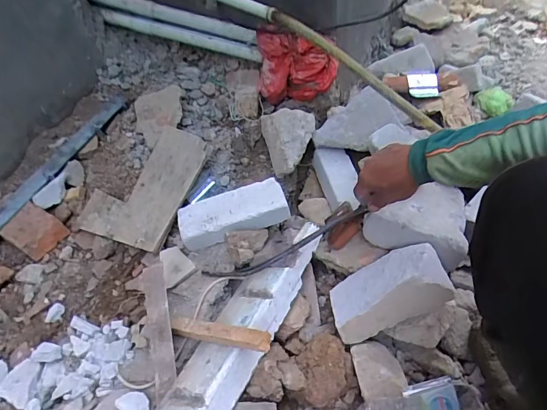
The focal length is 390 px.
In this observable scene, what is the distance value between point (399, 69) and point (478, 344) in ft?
2.695

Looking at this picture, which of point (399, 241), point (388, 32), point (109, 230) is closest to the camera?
point (399, 241)

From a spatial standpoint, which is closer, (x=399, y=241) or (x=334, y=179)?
(x=399, y=241)

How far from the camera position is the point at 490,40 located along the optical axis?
1360 mm

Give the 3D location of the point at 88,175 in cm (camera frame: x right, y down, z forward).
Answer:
(-39.2, -6.2, 86.7)

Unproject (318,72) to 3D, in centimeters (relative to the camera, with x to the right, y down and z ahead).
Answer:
(10.3, -30.2, 88.9)

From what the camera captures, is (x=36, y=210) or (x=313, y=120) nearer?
(x=36, y=210)

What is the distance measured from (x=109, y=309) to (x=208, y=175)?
31.7cm

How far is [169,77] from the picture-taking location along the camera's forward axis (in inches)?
39.13

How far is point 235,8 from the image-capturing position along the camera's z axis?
0.667 m

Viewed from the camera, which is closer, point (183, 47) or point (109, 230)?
point (109, 230)

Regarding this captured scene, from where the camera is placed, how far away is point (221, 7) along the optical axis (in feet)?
2.149

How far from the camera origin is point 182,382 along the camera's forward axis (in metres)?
0.554

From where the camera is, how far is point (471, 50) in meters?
1.290

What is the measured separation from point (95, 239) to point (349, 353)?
514 mm

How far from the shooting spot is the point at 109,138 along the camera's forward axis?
36.42 inches

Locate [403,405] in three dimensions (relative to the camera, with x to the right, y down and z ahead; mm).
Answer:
(191, 293, 565)

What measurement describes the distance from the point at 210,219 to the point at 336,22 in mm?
509

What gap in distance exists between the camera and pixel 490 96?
1074mm

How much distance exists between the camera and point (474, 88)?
108.8 cm

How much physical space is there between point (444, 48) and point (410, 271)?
0.972 meters

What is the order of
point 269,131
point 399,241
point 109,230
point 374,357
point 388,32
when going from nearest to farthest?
point 374,357, point 399,241, point 109,230, point 269,131, point 388,32

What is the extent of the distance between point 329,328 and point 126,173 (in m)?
0.524
